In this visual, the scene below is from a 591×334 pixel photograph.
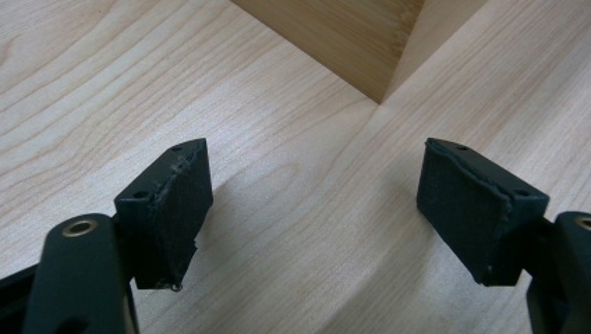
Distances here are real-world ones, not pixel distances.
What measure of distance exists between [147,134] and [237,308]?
0.071m

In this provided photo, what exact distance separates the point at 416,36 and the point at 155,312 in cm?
11.6

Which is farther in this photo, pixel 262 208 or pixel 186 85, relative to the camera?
pixel 186 85

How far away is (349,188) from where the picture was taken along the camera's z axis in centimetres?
10.5

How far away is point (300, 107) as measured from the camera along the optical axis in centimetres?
11.9

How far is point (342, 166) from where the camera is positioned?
0.108 metres

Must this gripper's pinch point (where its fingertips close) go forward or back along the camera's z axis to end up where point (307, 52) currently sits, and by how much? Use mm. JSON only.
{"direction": "forward", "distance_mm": 22}

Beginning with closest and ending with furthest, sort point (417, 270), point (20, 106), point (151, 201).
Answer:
1. point (151, 201)
2. point (417, 270)
3. point (20, 106)

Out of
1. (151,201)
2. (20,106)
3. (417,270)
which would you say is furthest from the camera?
(20,106)

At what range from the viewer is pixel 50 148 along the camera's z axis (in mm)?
110

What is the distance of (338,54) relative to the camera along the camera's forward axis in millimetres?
117

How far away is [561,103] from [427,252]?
0.288 feet

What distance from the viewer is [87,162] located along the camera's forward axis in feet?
0.353

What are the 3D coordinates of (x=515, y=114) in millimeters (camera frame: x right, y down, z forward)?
(87, -21, 119)

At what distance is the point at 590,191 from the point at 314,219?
0.098 metres

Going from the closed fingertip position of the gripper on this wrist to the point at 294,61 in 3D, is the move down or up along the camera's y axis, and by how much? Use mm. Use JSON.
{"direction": "up", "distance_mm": 40}

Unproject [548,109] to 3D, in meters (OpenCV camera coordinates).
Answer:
(0.101, -0.023, 0.120)

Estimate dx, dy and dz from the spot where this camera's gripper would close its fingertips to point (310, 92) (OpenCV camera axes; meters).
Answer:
(0.001, -0.025, 0.014)

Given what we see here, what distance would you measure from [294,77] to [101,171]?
0.081 m

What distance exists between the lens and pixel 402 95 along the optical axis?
4.80 inches

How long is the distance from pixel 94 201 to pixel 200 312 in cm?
5.3

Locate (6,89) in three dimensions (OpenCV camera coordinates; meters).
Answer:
(-0.117, -0.031, 0.121)

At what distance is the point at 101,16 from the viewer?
140 millimetres

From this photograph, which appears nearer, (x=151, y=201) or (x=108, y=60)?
(x=151, y=201)

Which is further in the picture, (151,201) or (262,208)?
(262,208)

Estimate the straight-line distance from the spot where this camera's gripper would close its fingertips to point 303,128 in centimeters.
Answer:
1.2

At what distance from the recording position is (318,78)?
125 mm
